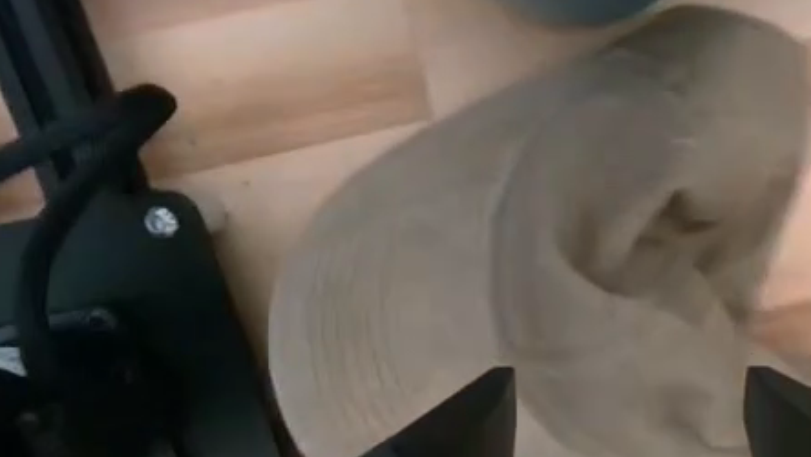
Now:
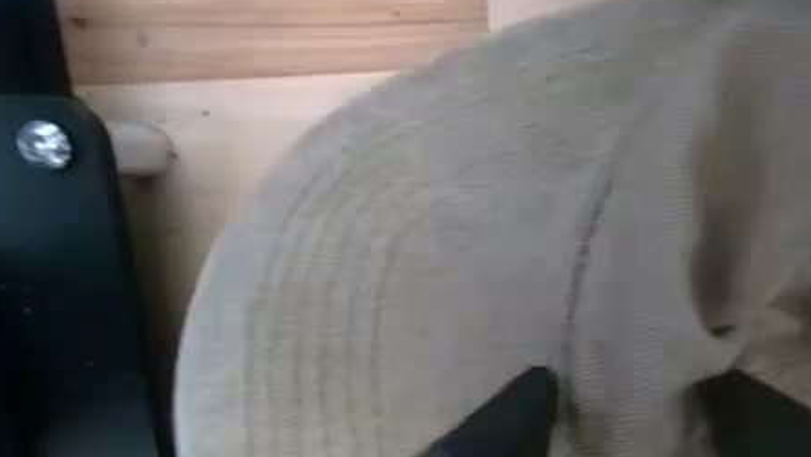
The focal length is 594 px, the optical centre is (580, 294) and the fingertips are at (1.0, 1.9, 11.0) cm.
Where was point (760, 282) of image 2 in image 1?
[616, 248]
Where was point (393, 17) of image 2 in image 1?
[358, 99]
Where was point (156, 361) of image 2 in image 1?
[255, 355]
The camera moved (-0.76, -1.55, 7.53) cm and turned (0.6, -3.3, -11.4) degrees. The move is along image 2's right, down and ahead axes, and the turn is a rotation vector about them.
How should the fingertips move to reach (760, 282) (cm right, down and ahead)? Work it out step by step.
Same point in image 1: (616, 248)
Lens distortion: small
Corrected for the turn = (616, 248) rotated by (-0.6, 3.3, 11.4) degrees = (658, 265)
Disparity in x = 658 - 760 = -102 px
Pixels from centre = 658 - 580 = 78 px
Depth = (focal length * move right - pixels from centre * move ahead) / disparity = (594 * (-0.76) - 78 * 7.53) / (-102) = (-451.44 - 587.34) / (-102) = -1038.78 / (-102) = 10.2 cm
Right of the camera = (x - centre x) * depth / focal length = (760 - 580) * 10.2 / 594 = 3.1 cm
Down from the camera = (y - centre y) * depth / focal length = (282 - 294) * 10.2 / 594 = -0.2 cm
From the fingertips = (right, down, depth) - fingertips = (3.1, -0.2, 10.2) - (1.0, 1.9, 11.0) = (2.1, -2.1, -0.8) cm
Between the fingers? no
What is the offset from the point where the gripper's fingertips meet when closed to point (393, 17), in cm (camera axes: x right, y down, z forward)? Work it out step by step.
Same point in image 1: (358, 99)
Lens distortion: small
Corrected for the turn = (358, 99) rotated by (-0.6, 3.3, 11.4) degrees = (438, 73)
Disparity in y = 73 - 17 = 56 px
Pixels from centre = 73 - 294 = -221 px
Depth = (focal length * move down - pixels from centre * move ahead) / disparity = (594 * (-1.55) - (-221) * 7.53) / 56 = (-920.7 - (-1664.13)) / 56 = 743.43 / 56 = 13.3 cm
Right of the camera = (x - centre x) * depth / focal length = (393 - 580) * 13.3 / 594 = -4.2 cm
Down from the camera = (y - centre y) * depth / focal length = (17 - 294) * 13.3 / 594 = -6.2 cm
From the fingertips = (right, down, depth) - fingertips = (-4.2, -6.2, 13.3) - (1.0, 1.9, 11.0) = (-5.2, -8.1, 2.3) cm
Between the fingers? no
